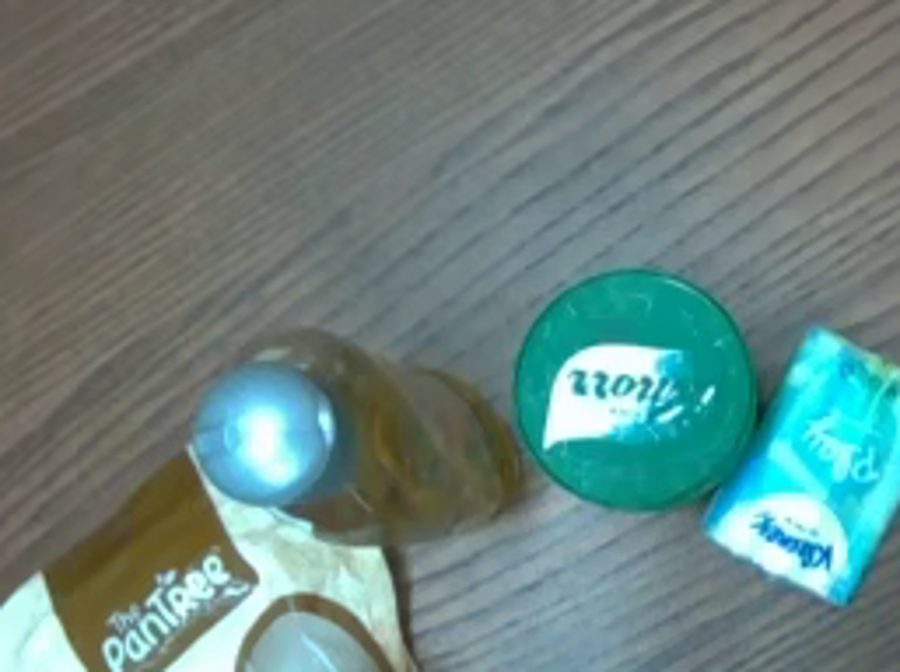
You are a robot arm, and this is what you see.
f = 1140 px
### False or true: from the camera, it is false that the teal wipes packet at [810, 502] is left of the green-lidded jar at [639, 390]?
true

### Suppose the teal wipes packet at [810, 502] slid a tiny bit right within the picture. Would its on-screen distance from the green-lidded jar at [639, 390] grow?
yes

